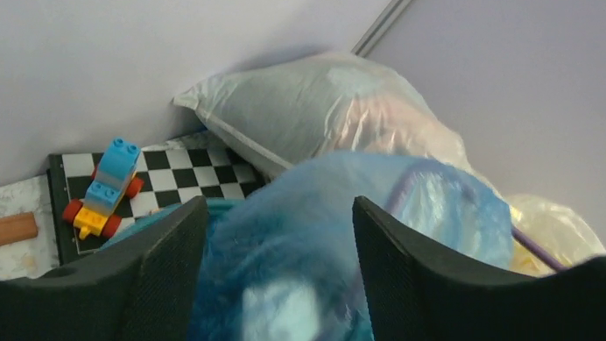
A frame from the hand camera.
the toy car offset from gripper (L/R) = left: 23.1 centimeters
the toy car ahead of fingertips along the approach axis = 14.7 centimeters
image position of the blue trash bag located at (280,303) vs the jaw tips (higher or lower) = lower
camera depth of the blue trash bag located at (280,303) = 18.0 centimeters
